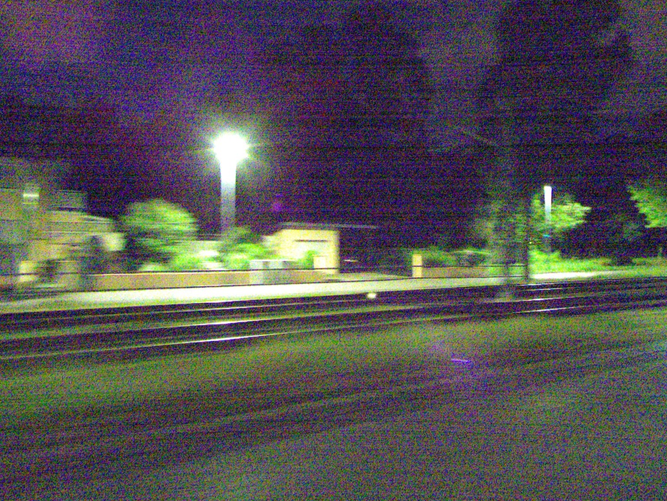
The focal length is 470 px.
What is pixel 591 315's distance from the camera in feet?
30.6

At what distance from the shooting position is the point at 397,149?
38798 mm

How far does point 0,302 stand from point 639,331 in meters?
14.2

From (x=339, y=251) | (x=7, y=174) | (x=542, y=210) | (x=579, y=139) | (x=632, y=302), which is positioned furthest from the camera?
(x=542, y=210)

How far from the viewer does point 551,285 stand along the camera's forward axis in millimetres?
16897

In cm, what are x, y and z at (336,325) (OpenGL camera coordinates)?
(6, -122, -804)

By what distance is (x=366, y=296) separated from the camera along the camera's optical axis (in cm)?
1280

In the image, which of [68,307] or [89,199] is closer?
[68,307]

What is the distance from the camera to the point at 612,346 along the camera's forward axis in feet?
21.9

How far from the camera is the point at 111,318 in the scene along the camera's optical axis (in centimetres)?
929

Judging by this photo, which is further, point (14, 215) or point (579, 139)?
point (14, 215)

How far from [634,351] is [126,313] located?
29.8 ft

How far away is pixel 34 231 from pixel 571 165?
2605 centimetres

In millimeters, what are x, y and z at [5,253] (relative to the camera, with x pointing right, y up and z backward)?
(-8252, -62, -11791)

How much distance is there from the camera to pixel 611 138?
4006 centimetres

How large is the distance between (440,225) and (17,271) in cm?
3265

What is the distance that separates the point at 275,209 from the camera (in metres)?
44.3

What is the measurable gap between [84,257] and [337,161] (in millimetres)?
21921

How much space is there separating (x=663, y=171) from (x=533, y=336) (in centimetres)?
2815

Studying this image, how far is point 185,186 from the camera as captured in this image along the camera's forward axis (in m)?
48.9

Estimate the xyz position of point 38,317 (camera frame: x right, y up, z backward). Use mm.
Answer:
(-5626, -1230, -8943)

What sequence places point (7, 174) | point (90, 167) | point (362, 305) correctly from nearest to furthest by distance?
point (362, 305), point (7, 174), point (90, 167)

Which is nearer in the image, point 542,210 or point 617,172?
point 542,210
